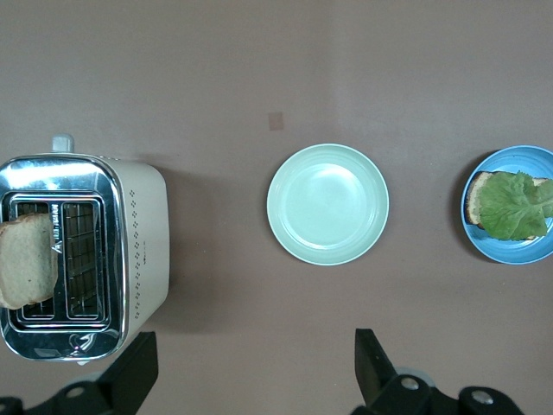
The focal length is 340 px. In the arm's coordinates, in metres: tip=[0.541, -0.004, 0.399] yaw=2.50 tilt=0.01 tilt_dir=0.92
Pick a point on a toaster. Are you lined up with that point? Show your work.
Toaster: at (104, 203)
Where the gripper would land: (273, 226)
Error right in the image ≈ -0.189 m
Error up in the image ≈ 0.053 m
Image right, in the arm's axes = (cos(yaw), sin(yaw)) = (cos(2.50), sin(2.50)) = (-0.801, 0.598)
Image up, in the arm's axes = (-sin(yaw), cos(yaw)) = (-0.598, -0.801)
Move = error right · image right + error up · image up = -0.189 · (-0.801, 0.598) + 0.053 · (-0.598, -0.801) = (0.120, -0.155) m
New position = tip + move = (0.541, -0.004) + (0.120, -0.155) = (0.661, -0.159) m
Distance to move = √(0.120² + (-0.155)²) = 0.196 m
Lined up (within 0.02 m)? 0.196 ≥ 0.02, so no
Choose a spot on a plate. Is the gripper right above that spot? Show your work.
Plate: at (327, 198)
Where the gripper would land: (273, 226)
Error right in the image ≈ 0.091 m
Error up in the image ≈ 0.043 m
Image right, in the arm's axes = (cos(yaw), sin(yaw)) = (cos(2.50), sin(2.50)) = (-0.801, 0.598)
Image up, in the arm's axes = (-sin(yaw), cos(yaw)) = (-0.598, -0.801)
Move = error right · image right + error up · image up = 0.091 · (-0.801, 0.598) + 0.043 · (-0.598, -0.801) = (-0.099, 0.020) m
New position = tip + move = (0.541, -0.004) + (-0.099, 0.020) = (0.442, 0.016) m
Distance to move = √((-0.099)² + 0.020²) = 0.101 m
Lined up (within 0.02 m)? 0.101 ≥ 0.02, so no
